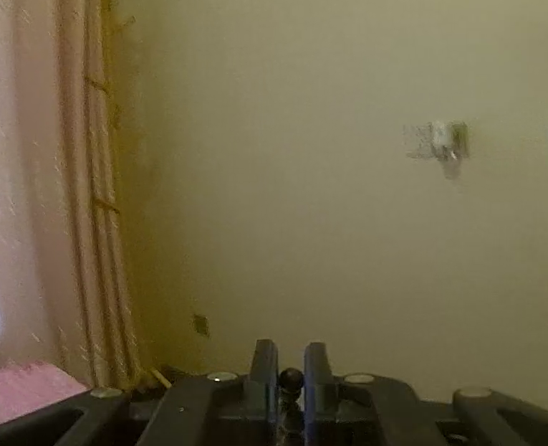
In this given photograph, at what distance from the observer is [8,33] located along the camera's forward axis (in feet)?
5.49

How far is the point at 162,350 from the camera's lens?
91.59 inches

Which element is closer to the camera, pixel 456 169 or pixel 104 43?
pixel 456 169

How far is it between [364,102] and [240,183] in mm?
572

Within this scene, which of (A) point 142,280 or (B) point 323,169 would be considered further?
(A) point 142,280

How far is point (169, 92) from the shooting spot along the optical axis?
201.8 centimetres

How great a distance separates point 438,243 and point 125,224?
1256mm

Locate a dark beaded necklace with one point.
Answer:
(289, 440)

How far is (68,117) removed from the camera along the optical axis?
1.87 meters

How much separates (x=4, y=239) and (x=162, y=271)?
0.73m

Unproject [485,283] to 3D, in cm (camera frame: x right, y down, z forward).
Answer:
(54.7, 15.8, 130.8)

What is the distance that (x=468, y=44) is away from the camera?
3.959ft

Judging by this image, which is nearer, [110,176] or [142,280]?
[110,176]

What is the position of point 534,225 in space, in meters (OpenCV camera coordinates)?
(0.630, 0.006, 1.187)

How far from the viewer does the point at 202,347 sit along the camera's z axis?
2.18m

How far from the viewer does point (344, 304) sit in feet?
5.38

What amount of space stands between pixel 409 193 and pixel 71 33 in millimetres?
1357

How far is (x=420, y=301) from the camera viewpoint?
145.2cm
